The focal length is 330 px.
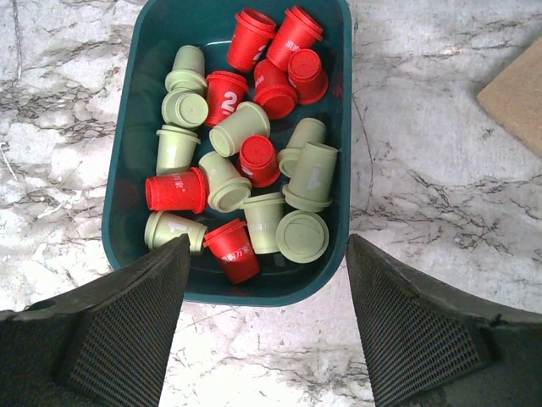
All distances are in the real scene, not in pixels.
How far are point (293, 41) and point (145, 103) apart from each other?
5.00 inches

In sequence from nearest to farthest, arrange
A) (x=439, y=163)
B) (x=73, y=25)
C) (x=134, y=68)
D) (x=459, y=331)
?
(x=459, y=331)
(x=134, y=68)
(x=439, y=163)
(x=73, y=25)

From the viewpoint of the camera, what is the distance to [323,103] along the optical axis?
0.942ft

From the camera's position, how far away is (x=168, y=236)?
0.250m

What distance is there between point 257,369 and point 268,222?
115 millimetres

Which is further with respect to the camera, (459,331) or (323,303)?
(323,303)

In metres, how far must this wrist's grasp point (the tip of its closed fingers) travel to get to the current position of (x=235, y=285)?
0.106

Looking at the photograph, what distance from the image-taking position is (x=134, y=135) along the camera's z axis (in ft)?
0.818

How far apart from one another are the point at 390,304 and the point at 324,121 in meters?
0.214

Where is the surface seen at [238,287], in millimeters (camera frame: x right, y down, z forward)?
(-24, 58, 237)

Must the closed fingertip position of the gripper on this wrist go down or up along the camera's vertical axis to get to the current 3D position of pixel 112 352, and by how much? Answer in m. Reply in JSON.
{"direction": "down", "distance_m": 0.017}

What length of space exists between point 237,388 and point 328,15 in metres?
0.298

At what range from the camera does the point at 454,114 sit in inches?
10.98

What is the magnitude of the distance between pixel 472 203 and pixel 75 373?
0.282m

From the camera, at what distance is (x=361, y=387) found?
245 mm

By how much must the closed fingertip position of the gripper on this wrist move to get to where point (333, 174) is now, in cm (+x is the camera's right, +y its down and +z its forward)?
(4.7, -3.9, 8.1)

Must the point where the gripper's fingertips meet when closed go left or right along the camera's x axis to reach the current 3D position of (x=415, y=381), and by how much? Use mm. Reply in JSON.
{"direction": "right", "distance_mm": 40}

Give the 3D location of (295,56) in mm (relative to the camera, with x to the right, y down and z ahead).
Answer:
(18, -115, 256)

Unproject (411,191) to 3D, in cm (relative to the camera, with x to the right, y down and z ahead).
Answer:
(11.3, -1.2, 27.0)

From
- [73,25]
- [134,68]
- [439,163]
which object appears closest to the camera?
[134,68]

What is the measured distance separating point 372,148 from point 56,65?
0.324 m

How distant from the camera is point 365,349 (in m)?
0.121

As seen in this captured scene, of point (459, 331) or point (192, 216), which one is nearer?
point (459, 331)

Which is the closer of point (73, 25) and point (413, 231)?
point (413, 231)

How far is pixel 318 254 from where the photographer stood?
22.8 centimetres

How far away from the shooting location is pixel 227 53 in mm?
308

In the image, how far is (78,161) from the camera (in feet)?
1.018
